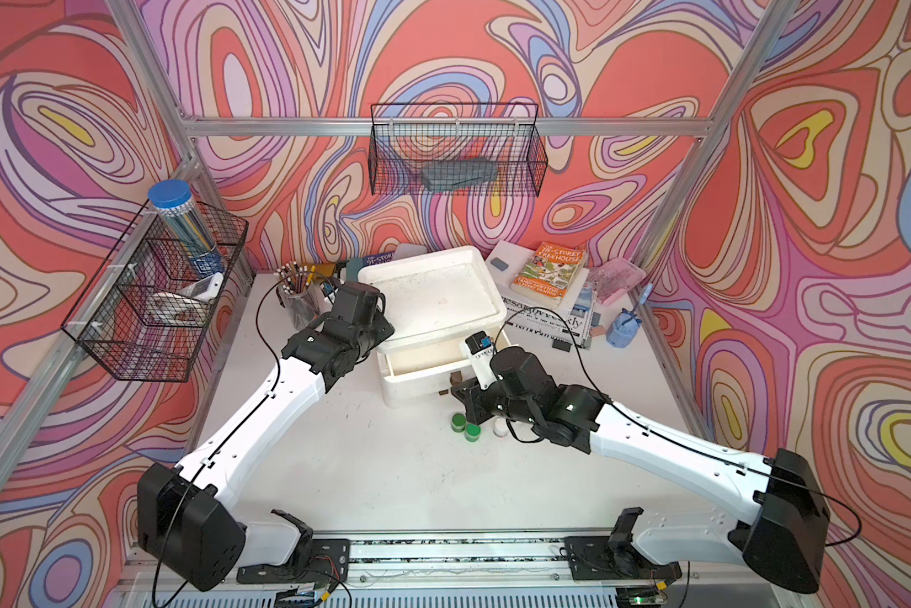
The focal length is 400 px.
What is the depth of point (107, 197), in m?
0.716
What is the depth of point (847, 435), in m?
0.641
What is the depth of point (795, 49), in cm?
72.8
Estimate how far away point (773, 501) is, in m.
0.412
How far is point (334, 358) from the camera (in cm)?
53.9
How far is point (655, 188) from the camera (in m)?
1.059
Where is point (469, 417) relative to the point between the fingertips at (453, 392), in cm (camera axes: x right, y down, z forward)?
1.9, 2.1, -9.9
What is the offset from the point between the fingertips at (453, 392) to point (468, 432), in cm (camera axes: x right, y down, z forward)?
4.0, 10.8, 10.5
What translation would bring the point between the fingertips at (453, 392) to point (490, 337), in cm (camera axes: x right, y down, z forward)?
5.3, -11.3, -10.2
